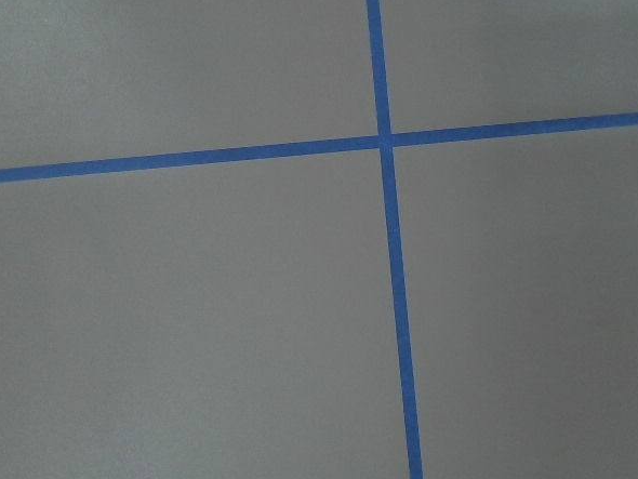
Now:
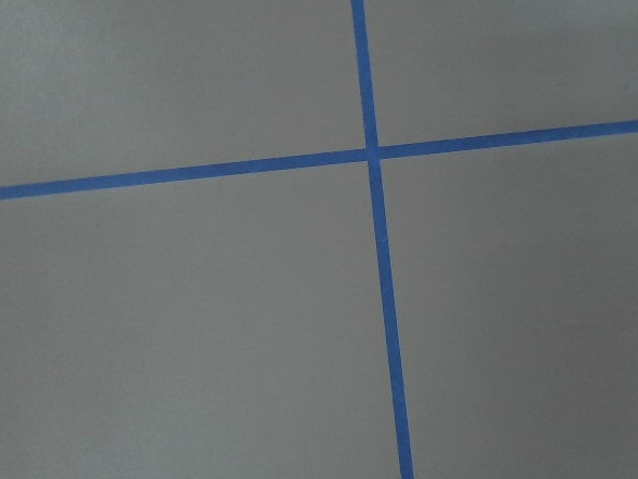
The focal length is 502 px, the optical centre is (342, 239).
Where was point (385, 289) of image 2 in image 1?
[396, 280]
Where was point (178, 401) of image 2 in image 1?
[182, 393]
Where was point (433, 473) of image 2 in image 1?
[441, 468]
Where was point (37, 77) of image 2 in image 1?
[38, 56]
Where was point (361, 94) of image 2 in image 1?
[374, 79]
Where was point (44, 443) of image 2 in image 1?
[44, 434]
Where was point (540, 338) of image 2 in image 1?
[553, 333]
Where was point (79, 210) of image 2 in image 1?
[81, 195]
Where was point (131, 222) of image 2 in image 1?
[135, 208]
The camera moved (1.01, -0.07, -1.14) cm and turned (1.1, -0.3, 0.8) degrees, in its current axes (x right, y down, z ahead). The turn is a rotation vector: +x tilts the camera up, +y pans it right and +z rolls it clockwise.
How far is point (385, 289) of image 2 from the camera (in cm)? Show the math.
Same point in image 1: (396, 280)
Lens distortion: small
With the camera's turn undone = (396, 280) rotated by (-1.1, 0.3, -0.8) degrees = (399, 289)
Shift in x = 399 - 385 = 14 px
Pixels from centre = 399 - 342 = 57 px
Depth = (focal length * move right - pixels from centre * move ahead) / shift = (502 * 1.01 - 57 * (-1.14)) / 14 = (507.02 - (-64.98)) / 14 = 572 / 14 = 40.9 cm
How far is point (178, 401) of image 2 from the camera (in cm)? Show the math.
Same point in image 1: (182, 393)
Lens distortion: small
With the camera's turn undone = (182, 393) rotated by (-1.1, 0.3, -0.8) degrees = (186, 406)
Shift in x = 186 - 178 = 8 px, too small to triangulate
Depth by eye ≈ 39.9 cm
